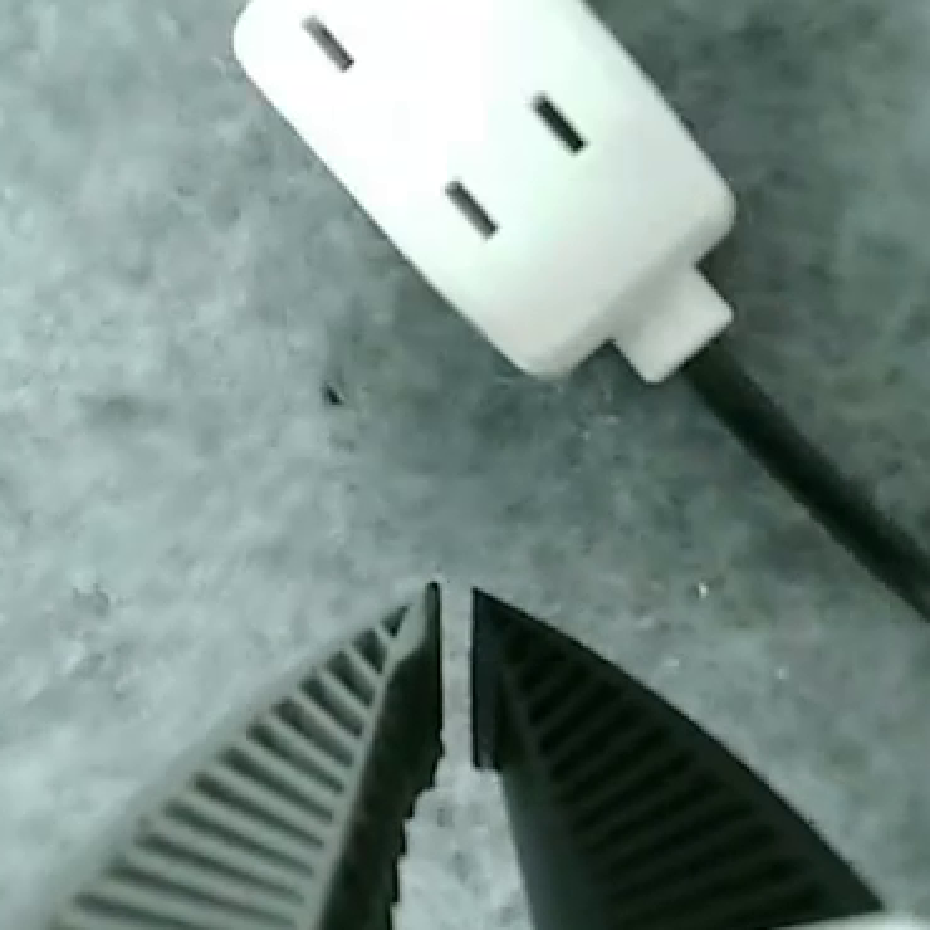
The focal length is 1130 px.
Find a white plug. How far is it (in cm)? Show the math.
Position in the image: (421, 41)
Endpoints: (388, 234), (614, 39)
Apparent size = √((614 - 388)² + (234 - 39)²) = 298 px
Real size ≈ 3.1 cm
Distance from the camera = focal length · real size / apparent size = 1130 · 3.1 / 298 = 11.8 cm
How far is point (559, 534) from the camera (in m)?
0.14
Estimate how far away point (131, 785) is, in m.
0.15
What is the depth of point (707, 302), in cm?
12.8
